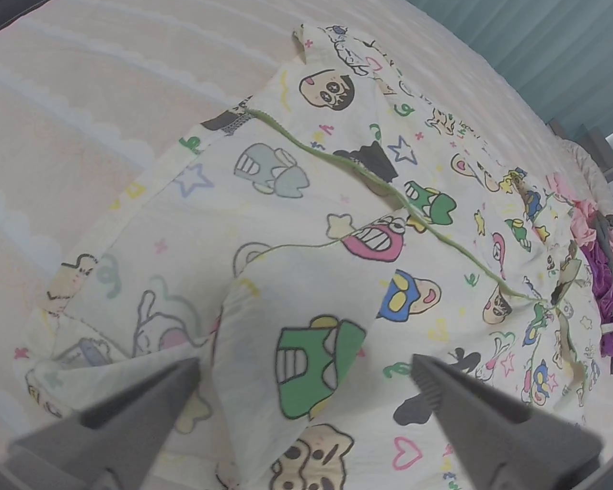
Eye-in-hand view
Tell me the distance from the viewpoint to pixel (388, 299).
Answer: Looks like 144 mm.
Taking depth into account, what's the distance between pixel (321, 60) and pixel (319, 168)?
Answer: Best guess: 131 mm.
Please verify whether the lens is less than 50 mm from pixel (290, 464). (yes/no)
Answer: no
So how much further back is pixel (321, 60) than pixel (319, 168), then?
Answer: My estimate is 42 mm.
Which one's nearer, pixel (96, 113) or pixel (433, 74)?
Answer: Pixel (96, 113) is nearer the lens.
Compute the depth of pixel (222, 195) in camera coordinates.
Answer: Somewhere near 130 mm.
